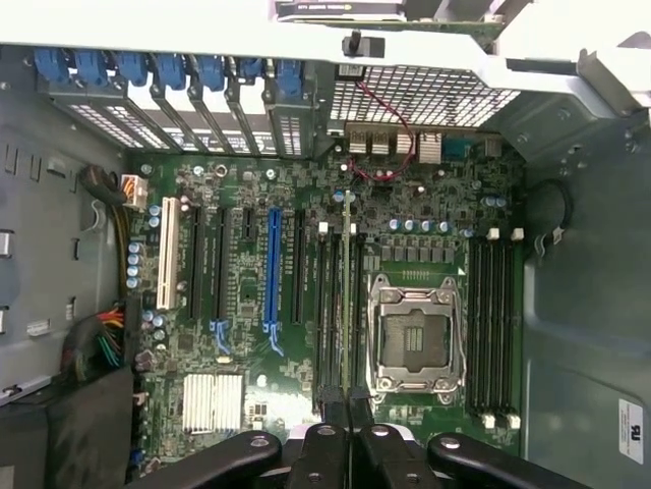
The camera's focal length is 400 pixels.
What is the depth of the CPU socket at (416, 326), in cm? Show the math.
Actual span: about 8.3 cm
Edge pixels: (416, 288), (416, 392)
Apparent span = 392 - 288 = 104 px
Distance = focal length * actual span / apparent span = 400 * 8.3 / 104 = 31.9 cm
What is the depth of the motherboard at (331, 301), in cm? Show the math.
Actual span: about 30.6 cm
Edge pixels: (143, 311), (521, 292)
Apparent span = sqrt((521 - 143)^2 + (311 - 292)^2) = 378 px
Distance = focal length * actual span / apparent span = 400 * 30.6 / 378 = 32.4 cm
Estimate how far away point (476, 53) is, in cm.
18.5
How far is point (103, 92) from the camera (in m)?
0.216
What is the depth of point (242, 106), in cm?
22.6
